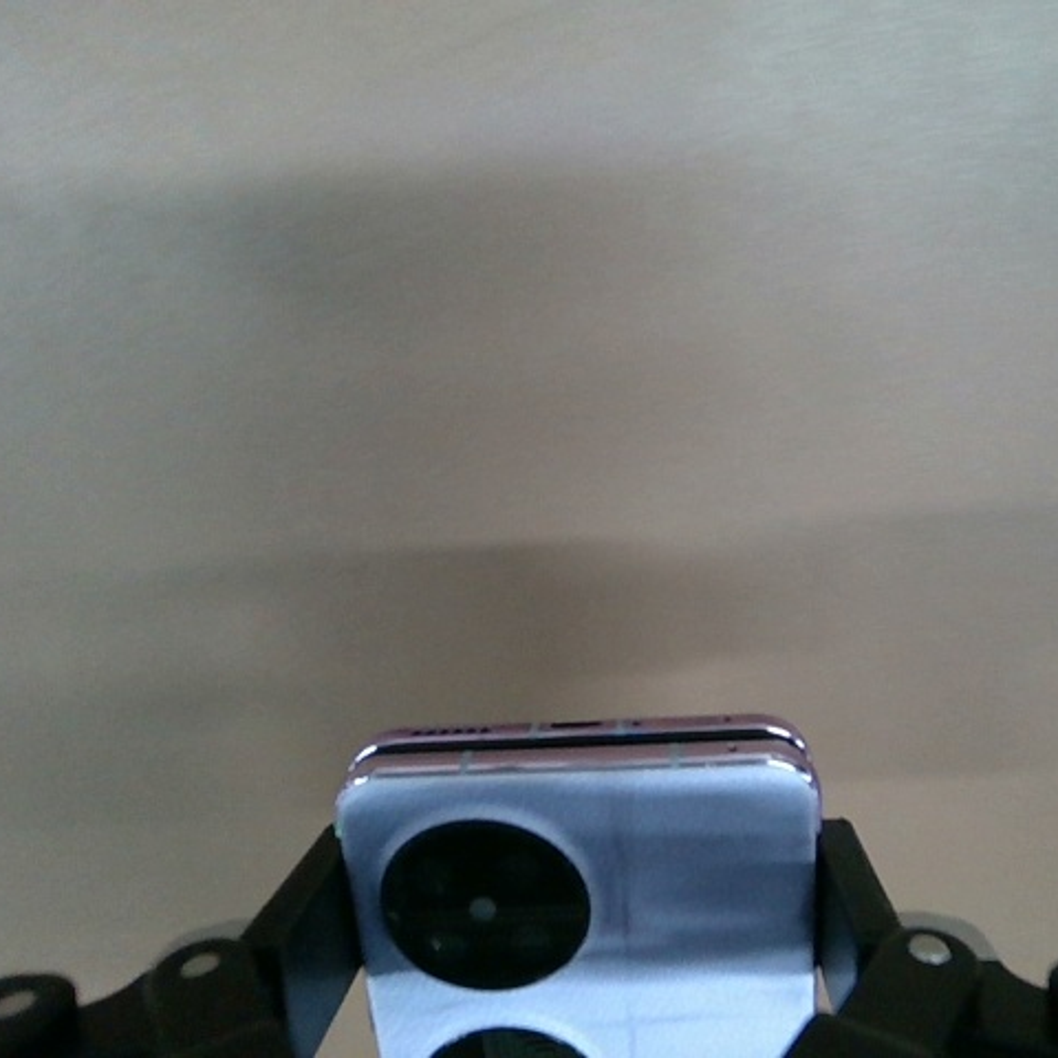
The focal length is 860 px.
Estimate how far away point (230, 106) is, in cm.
19.2
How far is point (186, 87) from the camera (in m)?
0.190
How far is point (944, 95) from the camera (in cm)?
19.0
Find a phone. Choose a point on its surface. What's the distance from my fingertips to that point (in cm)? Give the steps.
Where the fingertips would meet: at (590, 843), depth ≈ 16.4 cm
Phone: at (589, 891), depth ≈ 12.8 cm
Ahead = object depth - fingertip depth = 12.8 - 16.4 = -3.6 cm
Right of the fingertips ≈ 0.2 cm
Down from the fingertips ≈ -0.6 cm
Distance = √(ahead² + right² + down²) = √((-3.6)² + 0.2² + (-0.6)²) = 3.7 cm
